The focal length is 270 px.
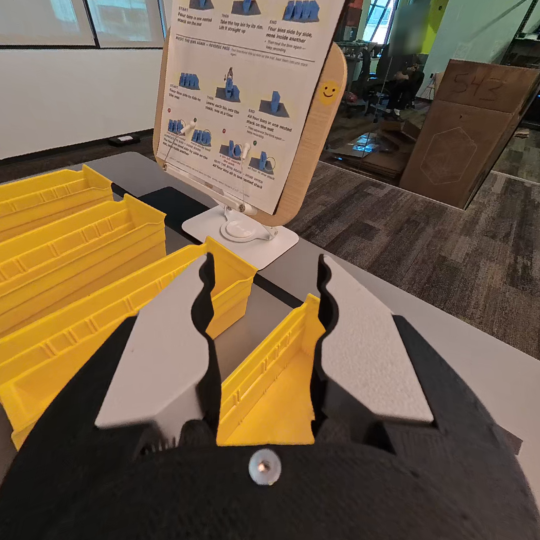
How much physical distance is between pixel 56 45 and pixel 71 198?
286.9cm

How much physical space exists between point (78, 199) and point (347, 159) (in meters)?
2.999

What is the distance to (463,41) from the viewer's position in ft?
16.069

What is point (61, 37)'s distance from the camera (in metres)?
2.299

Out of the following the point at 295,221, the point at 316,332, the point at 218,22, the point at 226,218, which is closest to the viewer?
the point at 316,332

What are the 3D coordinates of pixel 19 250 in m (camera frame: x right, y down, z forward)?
(-0.354, -0.028, 0.388)

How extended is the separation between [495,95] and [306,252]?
2.266 metres

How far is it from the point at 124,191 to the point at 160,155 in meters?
0.251

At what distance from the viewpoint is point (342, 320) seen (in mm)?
91

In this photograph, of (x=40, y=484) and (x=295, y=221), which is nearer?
(x=40, y=484)

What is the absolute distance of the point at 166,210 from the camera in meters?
0.647

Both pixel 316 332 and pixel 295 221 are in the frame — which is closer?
pixel 316 332

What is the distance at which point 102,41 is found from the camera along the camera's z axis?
2.515 m

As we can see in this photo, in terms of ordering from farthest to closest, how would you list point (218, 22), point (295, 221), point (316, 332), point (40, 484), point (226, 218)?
point (295, 221), point (226, 218), point (218, 22), point (316, 332), point (40, 484)

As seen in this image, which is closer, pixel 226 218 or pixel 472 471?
pixel 472 471

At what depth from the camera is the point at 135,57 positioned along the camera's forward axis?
8.926ft

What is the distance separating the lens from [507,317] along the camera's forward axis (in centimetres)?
145.1

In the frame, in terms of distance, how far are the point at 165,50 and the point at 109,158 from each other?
481 millimetres

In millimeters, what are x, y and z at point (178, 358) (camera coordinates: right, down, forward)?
(-25, 25, 76)

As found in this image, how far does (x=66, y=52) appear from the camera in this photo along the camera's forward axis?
7.601 feet

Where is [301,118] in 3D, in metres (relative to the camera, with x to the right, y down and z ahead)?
(0.041, -0.194, 0.355)

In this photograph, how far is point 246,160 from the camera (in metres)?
0.414

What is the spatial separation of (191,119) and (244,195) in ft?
0.554
